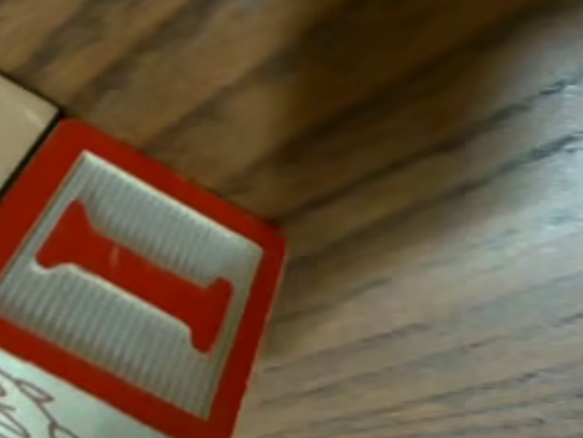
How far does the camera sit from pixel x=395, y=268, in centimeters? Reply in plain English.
Pixel x=395, y=268 is at a depth of 9.0 cm.
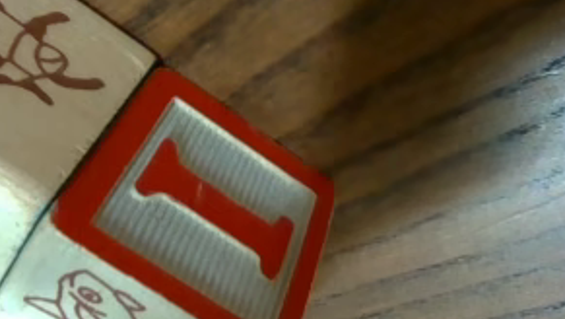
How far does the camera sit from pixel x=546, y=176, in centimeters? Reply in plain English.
Pixel x=546, y=176 is at a depth of 7.9 cm.
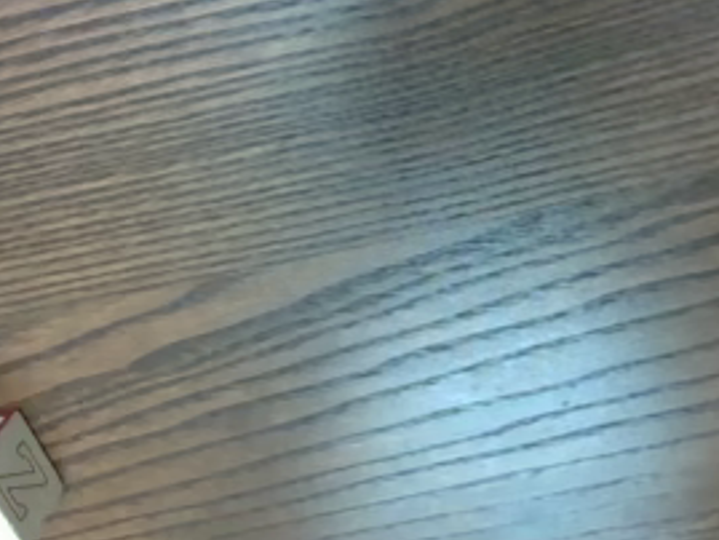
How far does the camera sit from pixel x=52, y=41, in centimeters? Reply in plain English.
Pixel x=52, y=41 is at a depth of 20.5 cm.
